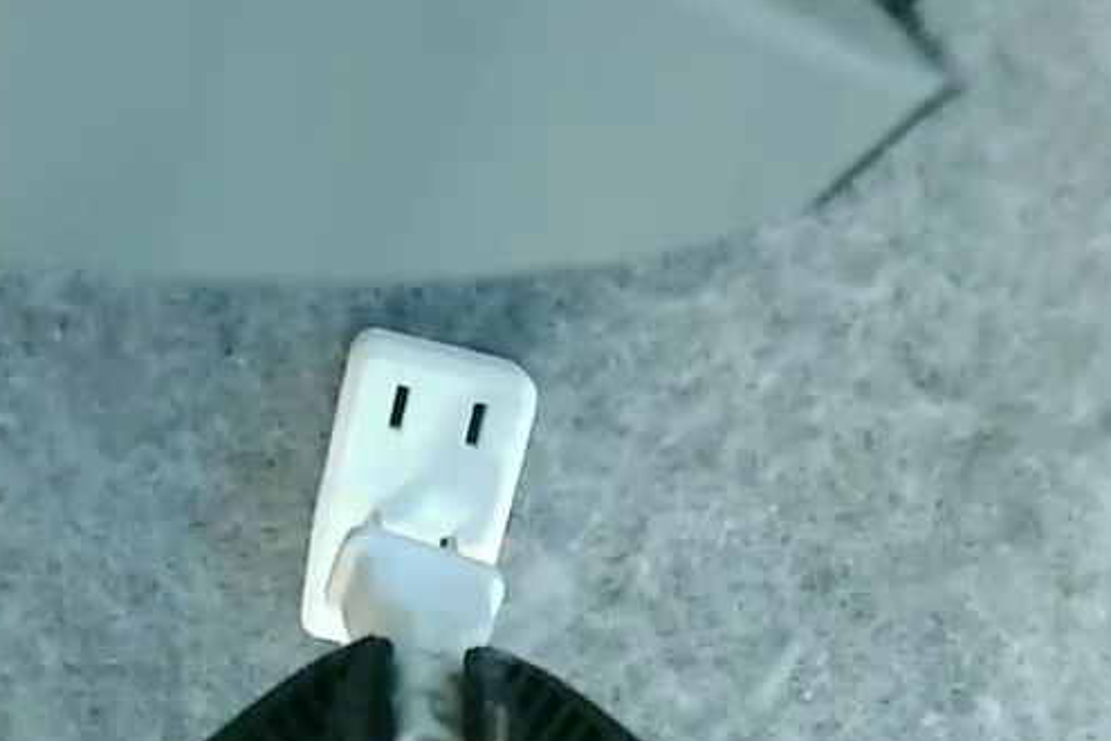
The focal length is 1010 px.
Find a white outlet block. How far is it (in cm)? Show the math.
Location: (434, 416)
Endpoints: (323, 477), (506, 520)
Span in pixels = √((506 - 323)² + (520 - 477)²) = 188 px
Real span ≈ 3.0 cm
Depth = focal length × real span / span in pixels = 1010 × 3.0 / 188 = 16.1 cm
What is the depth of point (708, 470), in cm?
17.7
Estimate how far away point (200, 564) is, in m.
0.17
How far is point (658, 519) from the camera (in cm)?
17.9
